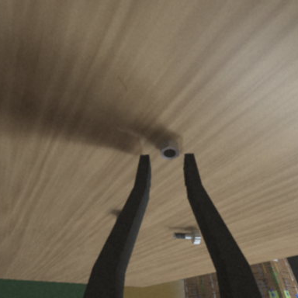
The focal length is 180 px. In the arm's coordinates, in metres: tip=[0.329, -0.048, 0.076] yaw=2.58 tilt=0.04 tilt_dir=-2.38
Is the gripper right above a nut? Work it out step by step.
Nut: pixel (169, 153)
Where the gripper would land: (166, 149)
Error right in the picture: about 0.002 m
Error up in the picture: about -0.001 m
Picture right, in the arm's axes = (cos(yaw), sin(yaw)) = (cos(2.58), sin(2.58)) = (-0.846, 0.533)
Picture up, in the arm's axes = (-sin(yaw), cos(yaw)) = (-0.533, -0.846)
Move = error right * picture right + error up * picture up = 0.002 * (-0.846, 0.533) + (-0.001) * (-0.533, -0.846) = (-0.001, 0.002) m
Goal = tip + move = (0.329, -0.048) + (-0.001, 0.002) = (0.328, -0.046) m
Distance to move = sqrt((-0.001)^2 + 0.002^2) = 0.002 m
Lined up (within 0.02 m)? 0.002 < 0.02, so yes
